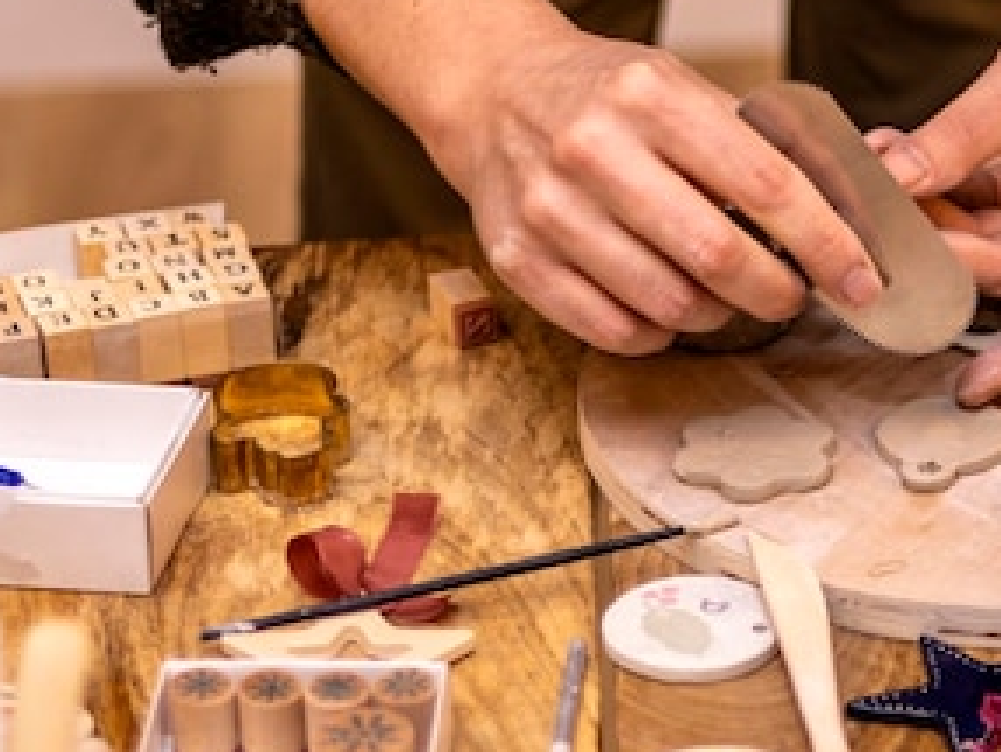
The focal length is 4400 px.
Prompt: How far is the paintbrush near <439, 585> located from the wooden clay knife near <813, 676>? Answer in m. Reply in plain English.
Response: The distance separating the paintbrush near <439, 585> and the wooden clay knife near <813, 676> is roughly 0.12m.

